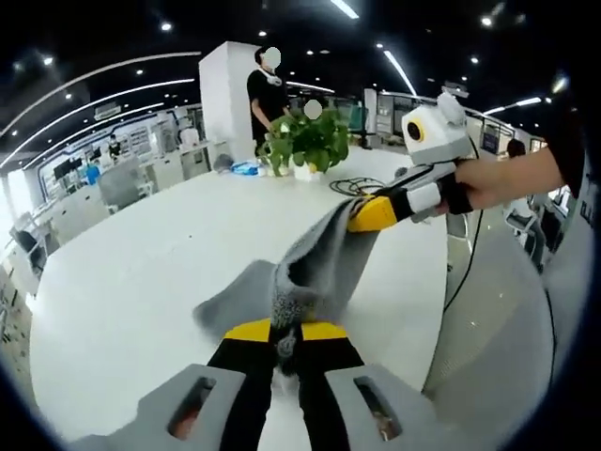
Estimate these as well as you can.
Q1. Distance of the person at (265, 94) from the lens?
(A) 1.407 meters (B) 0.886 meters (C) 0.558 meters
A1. A

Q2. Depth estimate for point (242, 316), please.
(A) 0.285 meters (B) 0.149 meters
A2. A

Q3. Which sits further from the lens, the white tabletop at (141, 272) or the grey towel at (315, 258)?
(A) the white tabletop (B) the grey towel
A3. A

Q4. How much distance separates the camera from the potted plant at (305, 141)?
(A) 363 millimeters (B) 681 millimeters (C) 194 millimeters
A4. B

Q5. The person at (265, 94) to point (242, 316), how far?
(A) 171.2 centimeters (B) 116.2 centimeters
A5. A

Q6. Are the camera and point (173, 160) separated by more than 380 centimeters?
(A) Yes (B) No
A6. B

